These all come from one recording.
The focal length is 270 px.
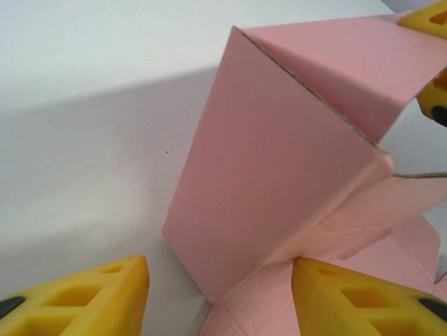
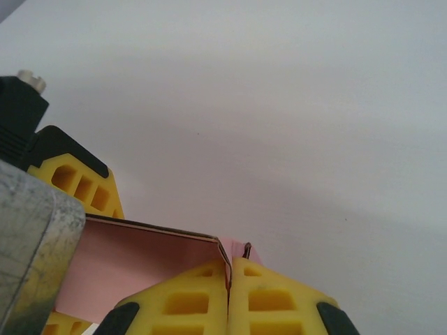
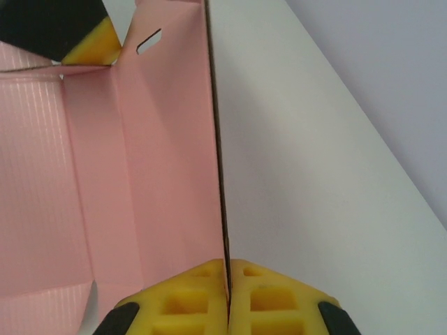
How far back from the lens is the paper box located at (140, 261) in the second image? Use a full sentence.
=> The paper box located at (140, 261) in the second image sits 105 mm from the camera.
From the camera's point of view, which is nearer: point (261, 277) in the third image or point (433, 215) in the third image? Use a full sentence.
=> From the camera's viewpoint, the closer of point (261, 277) in the third image and point (433, 215) in the third image is point (261, 277) in the third image.
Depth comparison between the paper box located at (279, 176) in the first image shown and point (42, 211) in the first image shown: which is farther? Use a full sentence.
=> Between the paper box located at (279, 176) in the first image shown and point (42, 211) in the first image shown, the more distant from the lens is point (42, 211) in the first image shown.
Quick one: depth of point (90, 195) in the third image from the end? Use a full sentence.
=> The estimated depth of point (90, 195) in the third image from the end from the camera is 138 mm.
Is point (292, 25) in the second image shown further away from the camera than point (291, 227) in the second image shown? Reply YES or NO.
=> YES
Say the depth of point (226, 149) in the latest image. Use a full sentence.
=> The camera is separated from point (226, 149) in the latest image by 327 mm.
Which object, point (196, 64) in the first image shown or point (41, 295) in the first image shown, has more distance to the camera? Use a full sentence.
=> Between point (41, 295) in the first image shown and point (196, 64) in the first image shown, the one that lies farther from the camera is point (196, 64) in the first image shown.
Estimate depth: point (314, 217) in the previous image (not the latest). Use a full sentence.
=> Relative to the camera, point (314, 217) in the previous image (not the latest) sits at a depth of 208 mm.
